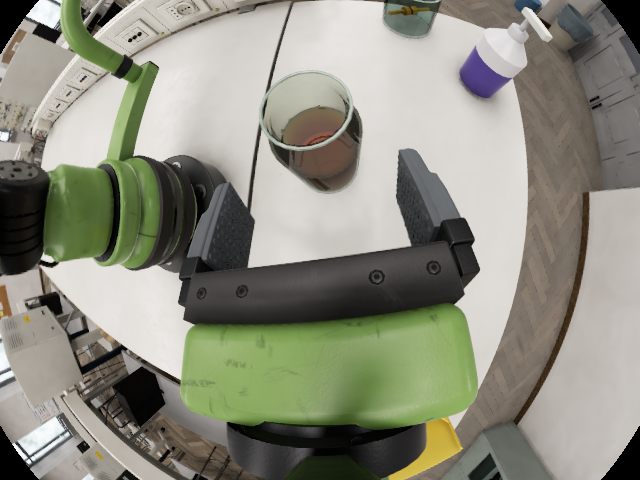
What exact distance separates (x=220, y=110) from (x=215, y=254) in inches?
12.69

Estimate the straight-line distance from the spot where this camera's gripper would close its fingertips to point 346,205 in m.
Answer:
0.16

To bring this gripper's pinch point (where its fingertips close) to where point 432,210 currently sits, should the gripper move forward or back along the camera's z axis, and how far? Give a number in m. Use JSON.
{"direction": "back", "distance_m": 0.048}

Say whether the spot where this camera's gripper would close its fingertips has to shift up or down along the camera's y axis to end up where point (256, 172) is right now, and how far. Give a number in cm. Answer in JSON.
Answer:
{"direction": "up", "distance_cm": 6.6}

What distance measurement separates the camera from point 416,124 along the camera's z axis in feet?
0.87

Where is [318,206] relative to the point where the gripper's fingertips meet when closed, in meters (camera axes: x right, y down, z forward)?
(0.000, -0.014, 0.164)

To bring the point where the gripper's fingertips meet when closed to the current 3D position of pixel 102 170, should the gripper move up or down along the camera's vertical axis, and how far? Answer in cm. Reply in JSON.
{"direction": "up", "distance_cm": 3.9}

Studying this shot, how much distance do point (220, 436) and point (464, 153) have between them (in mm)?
2112

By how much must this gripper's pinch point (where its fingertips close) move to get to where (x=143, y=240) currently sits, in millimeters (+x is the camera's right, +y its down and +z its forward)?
(-180, 31, 52)

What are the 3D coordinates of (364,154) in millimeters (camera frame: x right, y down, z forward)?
(59, -114, 278)

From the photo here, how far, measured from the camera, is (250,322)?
0.06 meters

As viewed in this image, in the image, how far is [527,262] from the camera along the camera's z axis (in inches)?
40.44

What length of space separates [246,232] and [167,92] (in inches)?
17.54

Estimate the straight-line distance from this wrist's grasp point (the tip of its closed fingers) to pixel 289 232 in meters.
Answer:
0.18

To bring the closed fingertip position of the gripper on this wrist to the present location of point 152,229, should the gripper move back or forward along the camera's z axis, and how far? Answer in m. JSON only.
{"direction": "forward", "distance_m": 0.056}

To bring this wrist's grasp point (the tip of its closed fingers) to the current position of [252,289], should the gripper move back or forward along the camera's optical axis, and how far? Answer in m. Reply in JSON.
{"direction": "back", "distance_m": 0.059}

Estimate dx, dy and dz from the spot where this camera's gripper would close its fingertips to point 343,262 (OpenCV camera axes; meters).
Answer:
(0.009, 0.038, -0.060)

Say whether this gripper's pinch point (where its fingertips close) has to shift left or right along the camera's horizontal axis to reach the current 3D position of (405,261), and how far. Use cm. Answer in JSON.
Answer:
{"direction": "right", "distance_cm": 2.8}

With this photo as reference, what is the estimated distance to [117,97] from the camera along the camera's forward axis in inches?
13.46

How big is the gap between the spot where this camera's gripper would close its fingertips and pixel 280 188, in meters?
0.18
